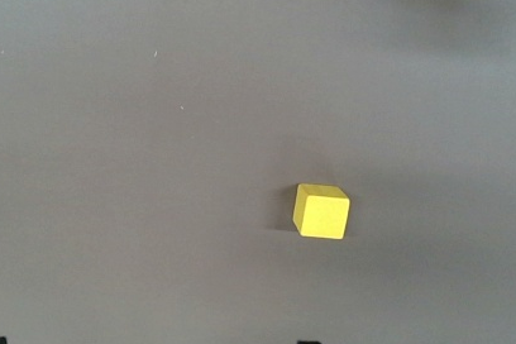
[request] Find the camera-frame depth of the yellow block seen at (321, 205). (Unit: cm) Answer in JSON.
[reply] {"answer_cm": 54.8}
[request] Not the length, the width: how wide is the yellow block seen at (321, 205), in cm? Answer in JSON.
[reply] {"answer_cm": 5.8}
